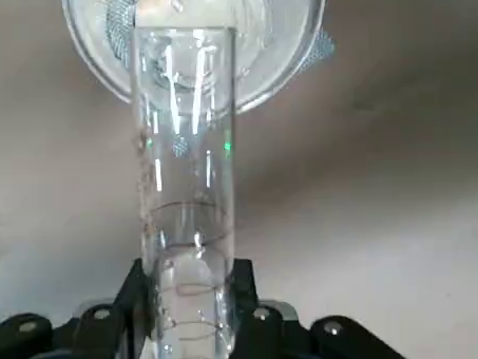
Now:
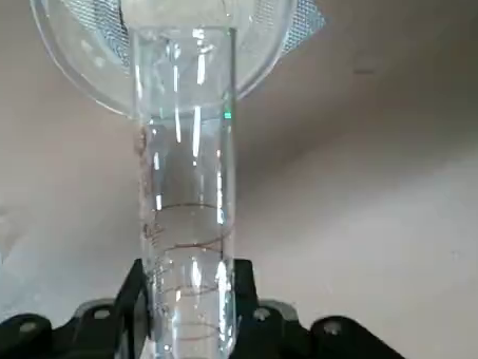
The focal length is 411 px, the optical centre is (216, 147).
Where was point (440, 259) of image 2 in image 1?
[433, 306]
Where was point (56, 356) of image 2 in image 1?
on the gripper
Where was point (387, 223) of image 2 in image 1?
[381, 265]
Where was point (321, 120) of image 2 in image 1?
[320, 156]
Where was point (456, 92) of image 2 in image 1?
[453, 137]
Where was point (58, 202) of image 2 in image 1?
[47, 222]
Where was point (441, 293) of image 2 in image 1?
[433, 342]
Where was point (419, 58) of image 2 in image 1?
[418, 102]
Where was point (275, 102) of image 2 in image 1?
[276, 135]
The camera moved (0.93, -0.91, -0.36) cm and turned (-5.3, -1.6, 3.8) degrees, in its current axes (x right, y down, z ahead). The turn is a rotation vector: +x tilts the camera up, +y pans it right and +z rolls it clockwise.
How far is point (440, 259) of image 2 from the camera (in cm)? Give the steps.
Match in image 1: (433, 306)
Lens distortion: small
Corrected for the turn = (433, 306) rotated by (5.3, 1.6, -3.8) degrees = (450, 251)
Shift in x = 450 − 440 = 10 px
Pixels from centre = 450 − 216 = 234 px
Depth = (focal length × move right − pixels from centre × move ahead) / shift = (411 × 0.93 − 234 × (-0.36)) / 10 = (382.23 − (-84.24)) / 10 = 466.47 / 10 = 46.6 cm
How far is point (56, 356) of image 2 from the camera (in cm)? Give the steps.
Match in image 1: it moves with the camera, so can't triangulate
Depth by eye ≈ 8.4 cm
